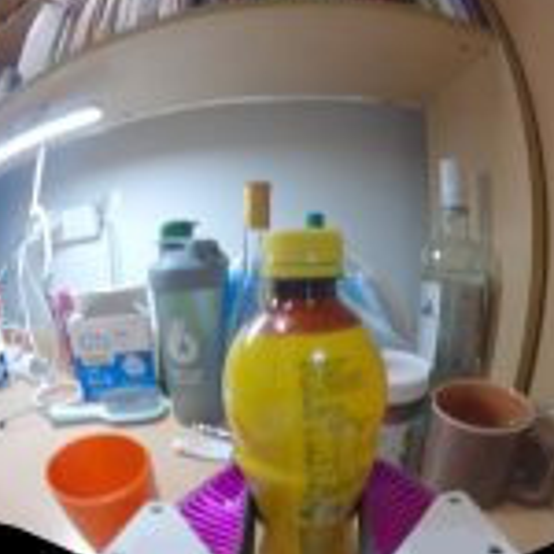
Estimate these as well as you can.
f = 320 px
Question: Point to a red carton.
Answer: I don't see a red carton.

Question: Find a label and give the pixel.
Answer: column 304, row 433

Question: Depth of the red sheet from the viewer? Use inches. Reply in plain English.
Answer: I can't answer that: there isn't a red sheet in the photo.

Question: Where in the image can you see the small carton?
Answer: column 112, row 341

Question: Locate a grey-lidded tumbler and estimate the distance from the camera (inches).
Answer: column 190, row 330, 13.3 inches

